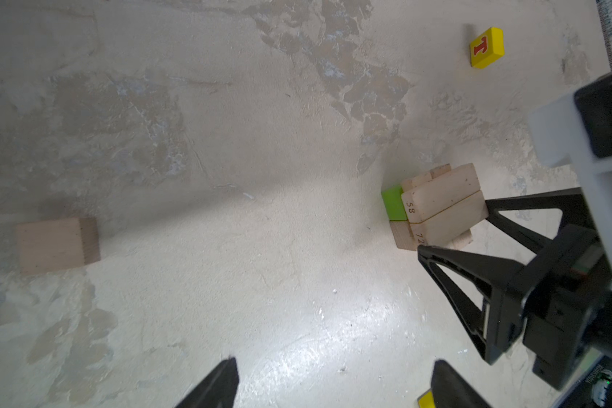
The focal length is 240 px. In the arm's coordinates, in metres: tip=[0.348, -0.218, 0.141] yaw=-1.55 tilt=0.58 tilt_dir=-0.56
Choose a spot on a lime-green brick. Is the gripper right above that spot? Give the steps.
Lime-green brick: at (392, 204)
Spot straight below the gripper: (282, 273)
Error right in the picture ~ 0.106 m
Error up in the picture ~ 0.058 m
Picture right, in the arm's axes = (cos(yaw), sin(yaw)) = (cos(-1.55), sin(-1.55)) = (0.021, -1.000)
Picture up, in the arm's axes = (-sin(yaw), cos(yaw)) = (1.000, 0.021)
Move = error right * picture right + error up * picture up = 0.106 * (0.021, -1.000) + 0.058 * (1.000, 0.021) = (0.060, -0.105) m
Target = tip + move = (0.348, -0.218) + (0.060, -0.105) = (0.408, -0.323) m
Length of the move = sqrt(0.060**2 + (-0.105)**2) = 0.121 m
Lined up (within 0.02 m)? 0.121 >= 0.02, so no
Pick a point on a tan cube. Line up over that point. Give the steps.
Tan cube: at (56, 245)
Spot straight below the gripper: (282, 273)
Error right in the picture ~ -0.138 m
Error up in the picture ~ 0.031 m
Picture right, in the arm's axes = (cos(yaw), sin(yaw)) = (cos(-1.55), sin(-1.55)) = (0.021, -1.000)
Picture up, in the arm's axes = (-sin(yaw), cos(yaw)) = (1.000, 0.021)
Move = error right * picture right + error up * picture up = -0.138 * (0.021, -1.000) + 0.031 * (1.000, 0.021) = (0.028, 0.139) m
Target = tip + move = (0.348, -0.218) + (0.028, 0.139) = (0.376, -0.079) m
Length of the move = sqrt(0.028**2 + 0.139**2) = 0.142 m
Lined up to begin with (within 0.02 m)? 0.142 >= 0.02, so no
